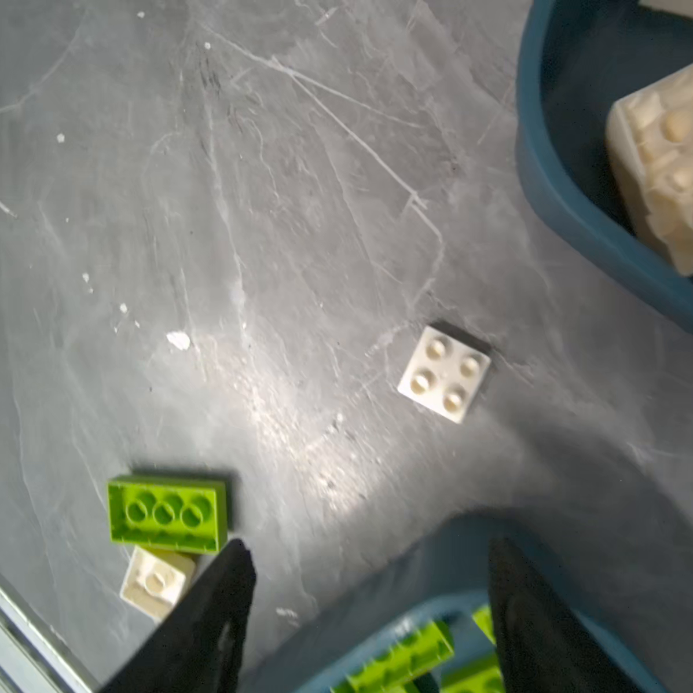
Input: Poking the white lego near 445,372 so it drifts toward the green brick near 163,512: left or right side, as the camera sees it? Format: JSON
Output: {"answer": "right"}
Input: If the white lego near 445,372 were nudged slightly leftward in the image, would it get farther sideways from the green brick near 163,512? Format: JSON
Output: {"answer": "no"}
